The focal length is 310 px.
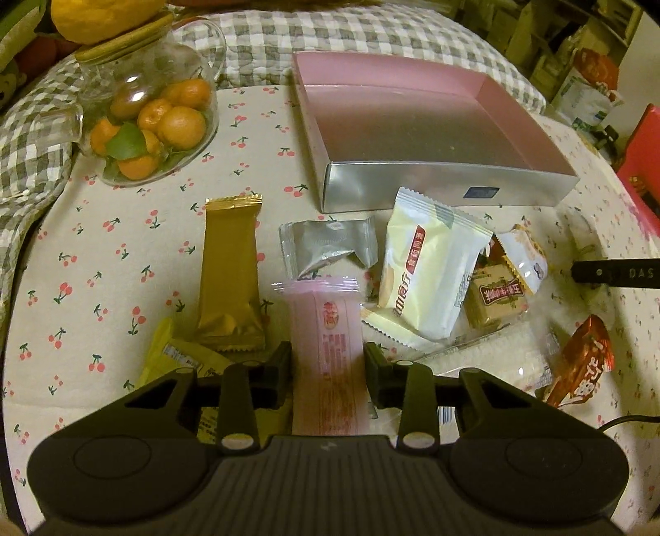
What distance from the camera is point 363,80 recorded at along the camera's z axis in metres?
0.298

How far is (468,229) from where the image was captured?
0.165m

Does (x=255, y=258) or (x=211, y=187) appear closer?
(x=255, y=258)

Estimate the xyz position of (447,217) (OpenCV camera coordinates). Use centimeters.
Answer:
(7.1, -3.7, 16.9)

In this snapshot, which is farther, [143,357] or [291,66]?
[291,66]

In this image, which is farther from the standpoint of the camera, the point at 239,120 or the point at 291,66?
the point at 291,66

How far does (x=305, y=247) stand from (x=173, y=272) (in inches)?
3.47

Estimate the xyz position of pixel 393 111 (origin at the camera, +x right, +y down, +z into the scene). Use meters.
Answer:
(0.070, -0.178, 0.283)

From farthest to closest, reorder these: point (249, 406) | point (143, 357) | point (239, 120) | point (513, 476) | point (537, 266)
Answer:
1. point (239, 120)
2. point (537, 266)
3. point (143, 357)
4. point (249, 406)
5. point (513, 476)

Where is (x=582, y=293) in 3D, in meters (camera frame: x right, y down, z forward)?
(0.225, 0.012, 0.201)

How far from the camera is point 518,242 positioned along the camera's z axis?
185 millimetres

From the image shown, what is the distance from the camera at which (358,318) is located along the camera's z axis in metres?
0.145

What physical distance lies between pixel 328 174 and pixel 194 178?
4.63 inches

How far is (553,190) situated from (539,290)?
0.106 meters

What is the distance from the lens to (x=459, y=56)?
0.307 meters

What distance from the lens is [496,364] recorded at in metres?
0.146

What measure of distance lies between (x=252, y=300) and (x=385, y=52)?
33.0 centimetres

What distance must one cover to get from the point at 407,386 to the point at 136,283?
17.8 centimetres

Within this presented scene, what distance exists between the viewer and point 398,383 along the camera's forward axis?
9.8 centimetres

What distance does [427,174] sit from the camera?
0.186 m

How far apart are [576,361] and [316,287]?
0.170 meters

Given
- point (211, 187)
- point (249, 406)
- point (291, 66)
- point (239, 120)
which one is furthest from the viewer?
point (291, 66)

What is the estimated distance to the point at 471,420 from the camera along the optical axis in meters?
0.070
